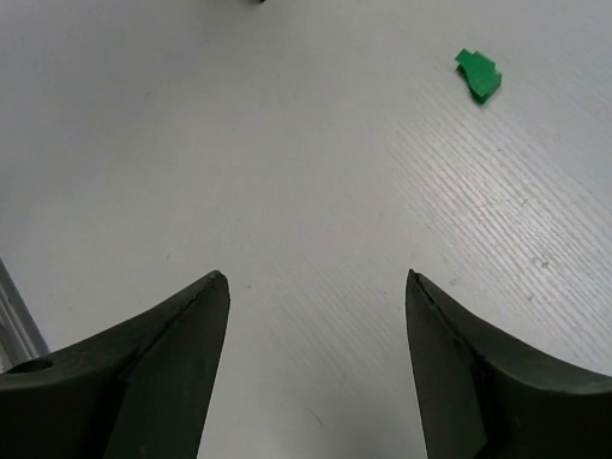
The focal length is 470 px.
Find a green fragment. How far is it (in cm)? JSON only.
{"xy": [478, 70], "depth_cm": 30.8}
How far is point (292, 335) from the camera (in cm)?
33.3
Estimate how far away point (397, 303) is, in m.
0.315
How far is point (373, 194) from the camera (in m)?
0.332
